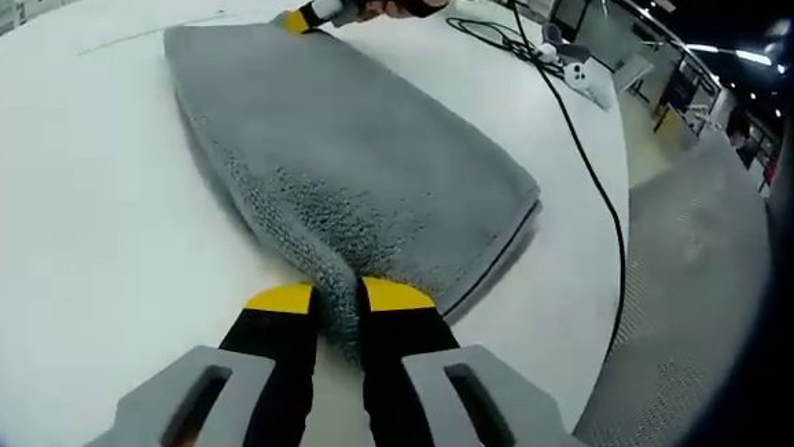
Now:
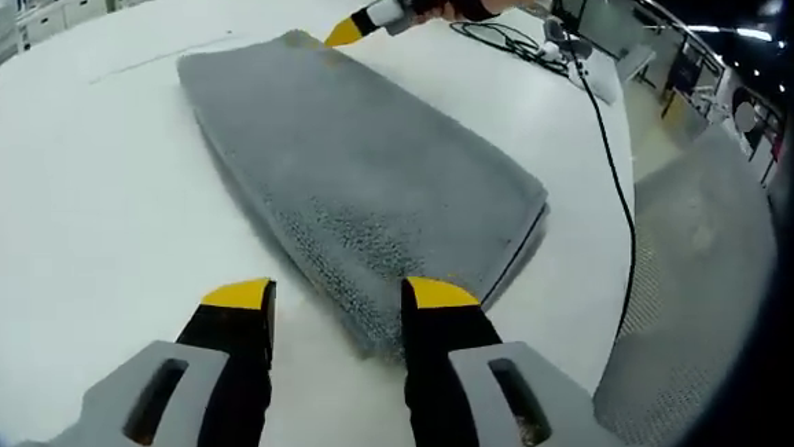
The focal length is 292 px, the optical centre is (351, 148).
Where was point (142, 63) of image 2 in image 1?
[131, 39]
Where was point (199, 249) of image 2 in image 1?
[164, 224]
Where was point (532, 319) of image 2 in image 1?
[521, 322]
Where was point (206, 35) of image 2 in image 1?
[198, 14]
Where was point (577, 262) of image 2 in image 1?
[570, 263]
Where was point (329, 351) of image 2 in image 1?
hidden
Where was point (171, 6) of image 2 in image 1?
out of view
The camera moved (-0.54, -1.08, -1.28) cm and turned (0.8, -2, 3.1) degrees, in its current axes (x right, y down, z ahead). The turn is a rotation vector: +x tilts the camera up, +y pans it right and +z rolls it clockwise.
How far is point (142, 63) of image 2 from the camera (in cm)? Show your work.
Match in image 1: (131, 39)
Lens distortion: too large to triangulate
Depth by eye ≈ 32.4 cm
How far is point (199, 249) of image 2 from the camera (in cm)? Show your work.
Match in image 1: (164, 224)
Lens distortion: too large to triangulate
Depth by eye ≈ 14.6 cm
